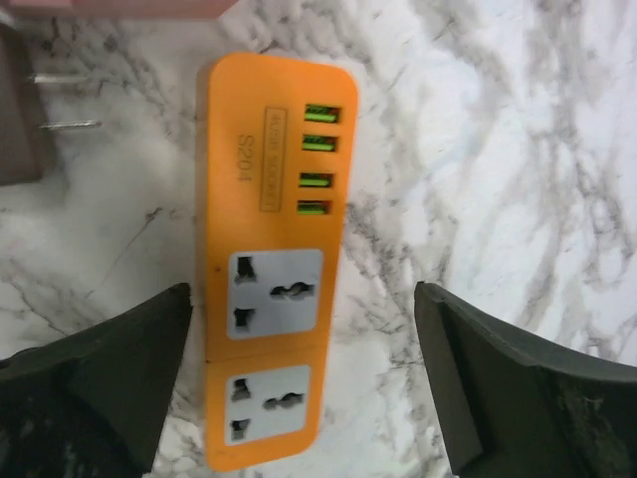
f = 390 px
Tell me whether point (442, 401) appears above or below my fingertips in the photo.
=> In the photo, point (442, 401) is below the fingertips.
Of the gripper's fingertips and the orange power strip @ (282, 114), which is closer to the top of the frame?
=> The orange power strip @ (282, 114) is nearer the top of the frame than the gripper's fingertips.
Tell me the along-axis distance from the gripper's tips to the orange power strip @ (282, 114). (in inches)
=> Close to 1.0 inches.
